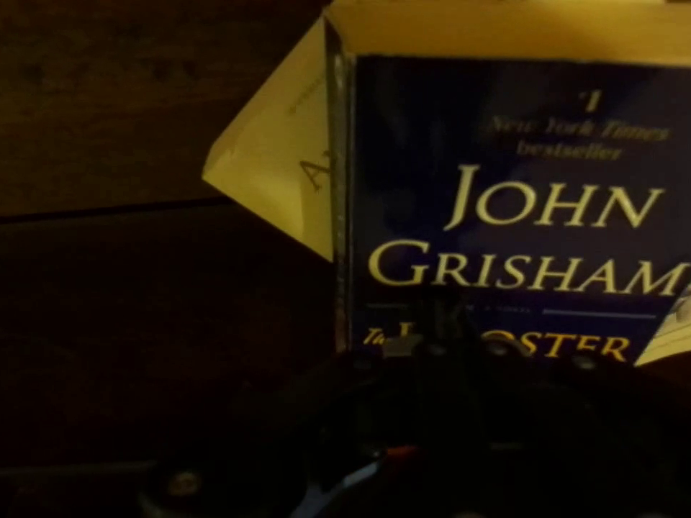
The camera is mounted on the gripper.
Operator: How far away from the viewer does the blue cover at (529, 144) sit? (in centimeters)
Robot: I'd say 12.5 centimeters.
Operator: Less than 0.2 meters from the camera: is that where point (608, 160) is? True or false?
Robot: true
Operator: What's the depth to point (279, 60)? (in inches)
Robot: Its depth is about 6.9 inches.
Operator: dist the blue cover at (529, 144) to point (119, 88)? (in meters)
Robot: About 0.139 meters apart.
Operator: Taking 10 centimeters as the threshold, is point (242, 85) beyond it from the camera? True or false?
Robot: true
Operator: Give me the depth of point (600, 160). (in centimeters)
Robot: About 12.6 centimeters.
